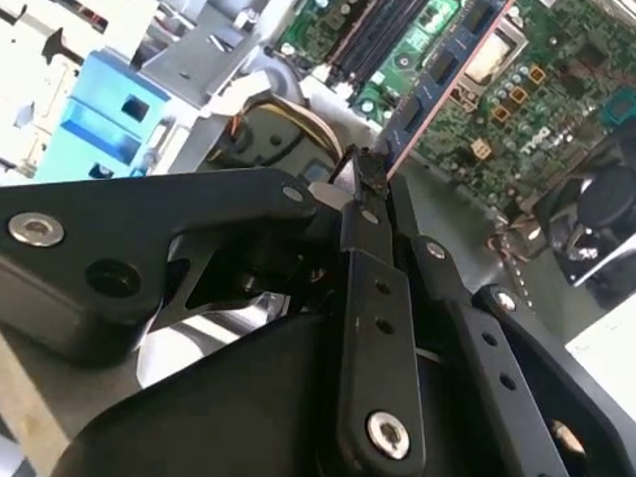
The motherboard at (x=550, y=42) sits 0.35 metres from the camera.
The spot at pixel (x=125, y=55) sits 0.24 metres from the camera.
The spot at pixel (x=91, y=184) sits 0.09 metres from the camera.
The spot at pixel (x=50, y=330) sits 0.07 metres from the camera.
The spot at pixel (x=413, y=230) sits 0.13 metres from the camera.
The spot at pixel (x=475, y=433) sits 0.07 metres from the camera.
